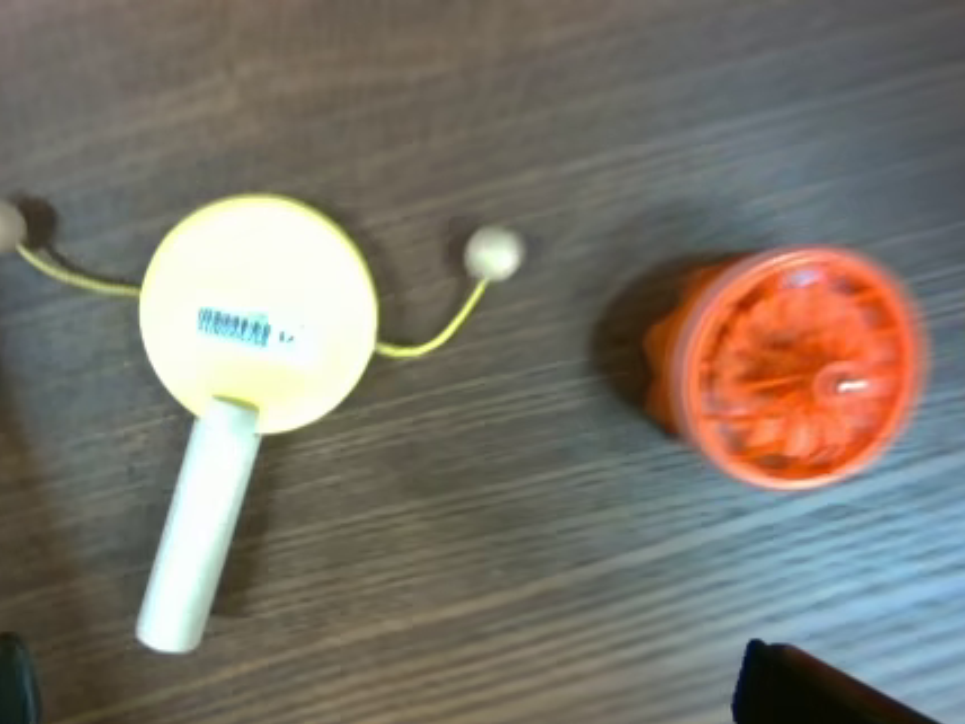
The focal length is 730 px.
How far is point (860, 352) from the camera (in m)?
0.15
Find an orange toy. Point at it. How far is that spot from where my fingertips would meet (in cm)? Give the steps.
Where the fingertips would meet: pixel (404, 672), depth ≈ 9.5 cm
Orange toy: pixel (785, 350), depth ≈ 14.8 cm
Ahead = object depth − fingertip depth = 14.8 − 9.5 = 5.3 cm
Right of the fingertips ≈ 7.7 cm
Down from the fingertips ≈ -4.6 cm
Distance = √(ahead² + right² + down²) = √(5.3² + 7.7² + (-4.6)²) = 10.4 cm
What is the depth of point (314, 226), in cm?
15.3
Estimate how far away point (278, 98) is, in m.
0.16
